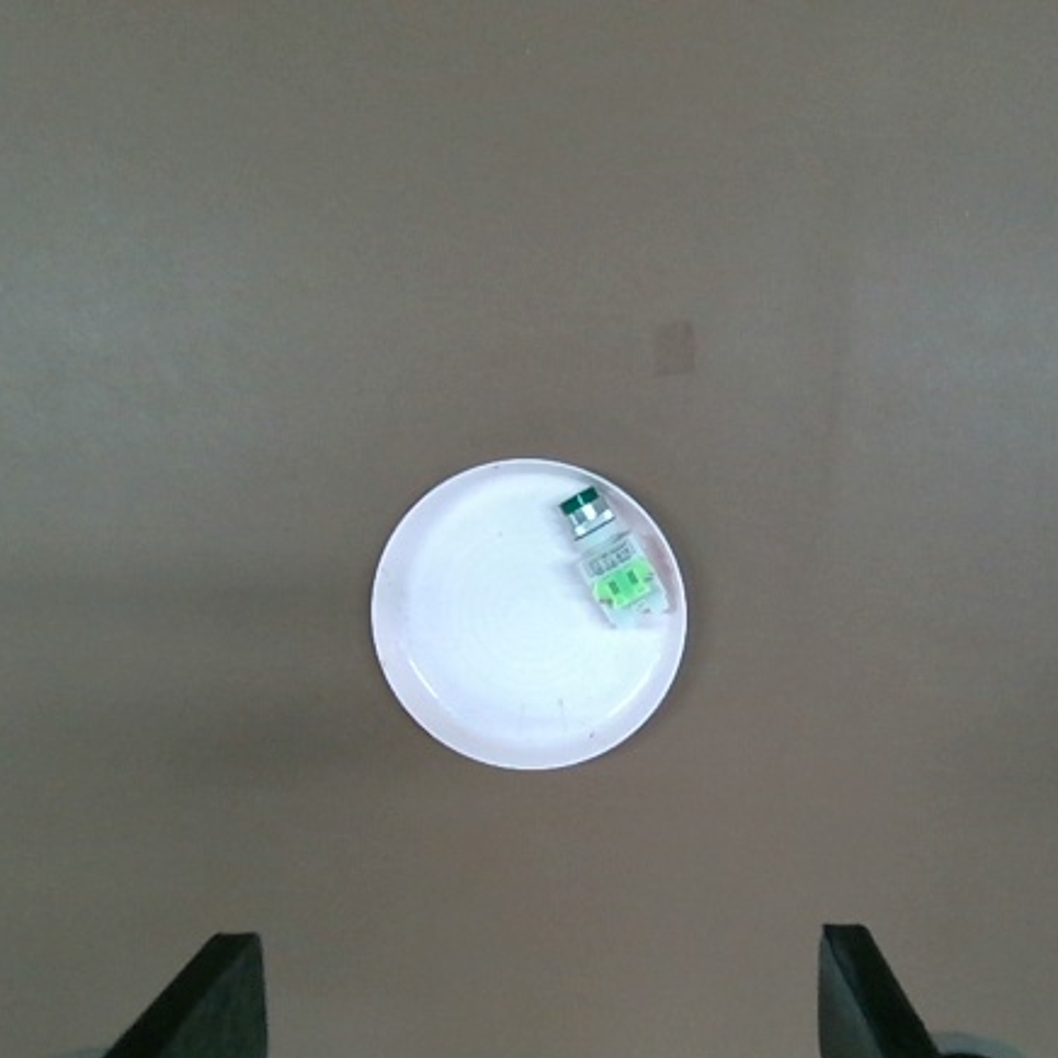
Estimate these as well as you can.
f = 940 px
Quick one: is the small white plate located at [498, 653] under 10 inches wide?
Yes.
